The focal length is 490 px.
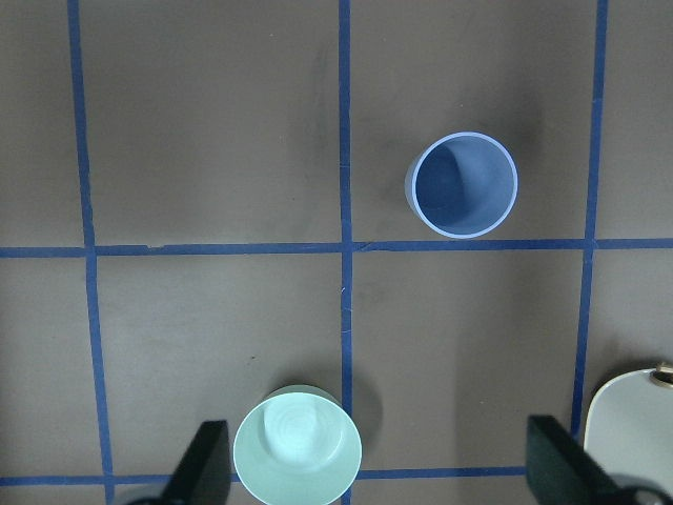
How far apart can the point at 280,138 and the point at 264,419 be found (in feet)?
0.904

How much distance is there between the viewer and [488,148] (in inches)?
14.55

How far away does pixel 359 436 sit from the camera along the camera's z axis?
0.449 m

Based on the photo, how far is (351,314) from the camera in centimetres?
47.9

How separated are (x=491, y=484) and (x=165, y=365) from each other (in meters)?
0.356

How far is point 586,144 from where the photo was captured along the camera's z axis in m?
0.460

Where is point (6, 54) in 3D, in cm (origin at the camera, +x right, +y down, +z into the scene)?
(-29.8, -17.8, 43.6)

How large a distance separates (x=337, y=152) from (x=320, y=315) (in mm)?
157

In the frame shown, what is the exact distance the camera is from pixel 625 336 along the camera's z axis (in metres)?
0.489

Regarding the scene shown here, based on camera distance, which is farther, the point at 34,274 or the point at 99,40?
the point at 34,274

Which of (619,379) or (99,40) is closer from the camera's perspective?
(99,40)

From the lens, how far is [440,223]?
42.8cm

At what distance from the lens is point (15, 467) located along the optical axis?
495mm

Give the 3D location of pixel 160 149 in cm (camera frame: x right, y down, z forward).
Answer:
(-16.5, -9.5, 45.1)

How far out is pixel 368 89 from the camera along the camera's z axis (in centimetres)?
44.8

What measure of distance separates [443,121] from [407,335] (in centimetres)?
20.7

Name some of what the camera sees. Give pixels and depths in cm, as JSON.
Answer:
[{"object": "mint-green bowl", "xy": [297, 460], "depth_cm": 49.8}]

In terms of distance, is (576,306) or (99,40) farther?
(576,306)
